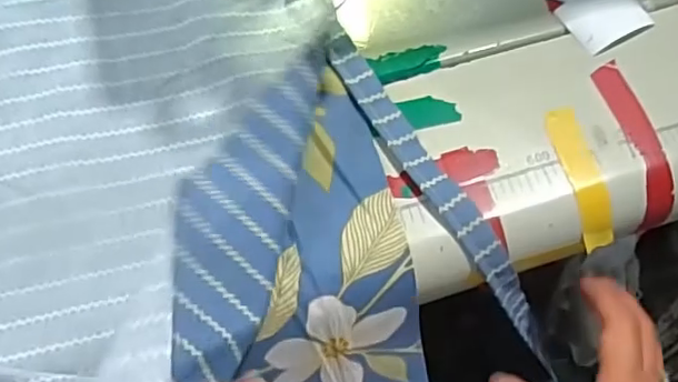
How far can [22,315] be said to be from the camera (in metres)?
0.320

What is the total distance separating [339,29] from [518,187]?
0.137 metres

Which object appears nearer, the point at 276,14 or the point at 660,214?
the point at 660,214

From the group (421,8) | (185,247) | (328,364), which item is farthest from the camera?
(421,8)

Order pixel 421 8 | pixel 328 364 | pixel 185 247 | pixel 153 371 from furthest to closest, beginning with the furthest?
pixel 421 8, pixel 328 364, pixel 185 247, pixel 153 371

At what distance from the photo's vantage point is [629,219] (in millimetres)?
329

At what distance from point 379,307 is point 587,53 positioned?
18.6 centimetres

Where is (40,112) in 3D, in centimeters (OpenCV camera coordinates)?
(-15.7, -4.2, 36.3)

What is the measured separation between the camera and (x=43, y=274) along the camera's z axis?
1.071ft

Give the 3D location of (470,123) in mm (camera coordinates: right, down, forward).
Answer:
(72, -36, 343)

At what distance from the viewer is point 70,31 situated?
38.3 centimetres

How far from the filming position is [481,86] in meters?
0.352

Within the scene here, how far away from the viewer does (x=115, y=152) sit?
35.2cm

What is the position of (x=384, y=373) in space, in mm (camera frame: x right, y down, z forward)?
(25, 99, 348)

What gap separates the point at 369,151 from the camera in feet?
1.116

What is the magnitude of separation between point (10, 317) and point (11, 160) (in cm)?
8.3

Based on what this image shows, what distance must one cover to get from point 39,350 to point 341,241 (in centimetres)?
14.5

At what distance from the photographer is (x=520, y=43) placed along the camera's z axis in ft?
1.190

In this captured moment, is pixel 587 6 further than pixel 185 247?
Yes

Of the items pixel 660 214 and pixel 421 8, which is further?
pixel 421 8

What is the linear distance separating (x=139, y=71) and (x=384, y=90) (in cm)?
13.6

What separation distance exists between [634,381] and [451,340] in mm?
201

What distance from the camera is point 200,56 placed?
0.370 meters
